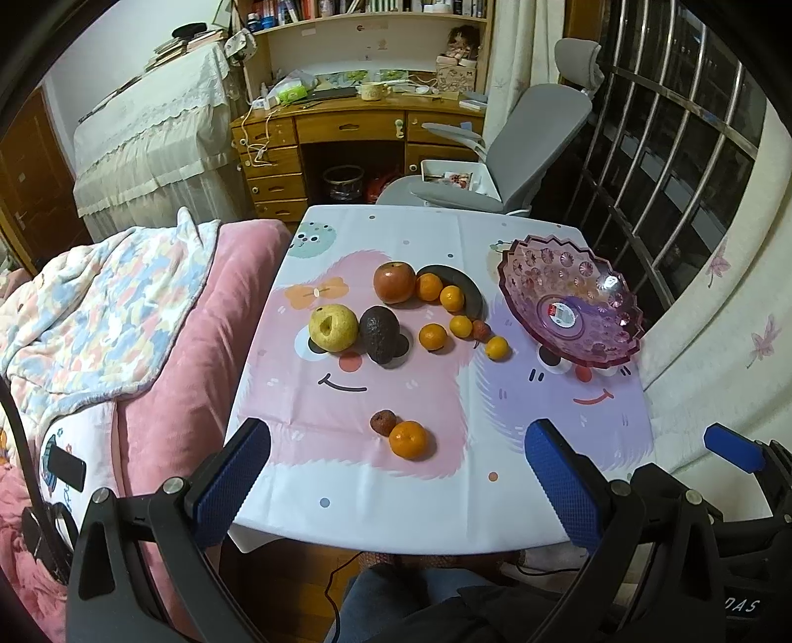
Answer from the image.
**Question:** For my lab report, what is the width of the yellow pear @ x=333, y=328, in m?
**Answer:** Maybe 0.072 meters.

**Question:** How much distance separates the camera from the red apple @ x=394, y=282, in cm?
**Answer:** Approximately 45.1 centimeters.

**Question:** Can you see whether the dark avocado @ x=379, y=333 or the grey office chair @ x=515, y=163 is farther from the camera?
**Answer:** The grey office chair is more distant.

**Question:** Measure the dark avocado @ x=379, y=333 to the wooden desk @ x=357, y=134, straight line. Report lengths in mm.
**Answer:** Somewhere around 1123 millimeters.

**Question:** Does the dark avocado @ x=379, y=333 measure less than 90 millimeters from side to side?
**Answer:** Yes

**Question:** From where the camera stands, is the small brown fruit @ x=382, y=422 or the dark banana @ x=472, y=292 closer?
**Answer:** the small brown fruit

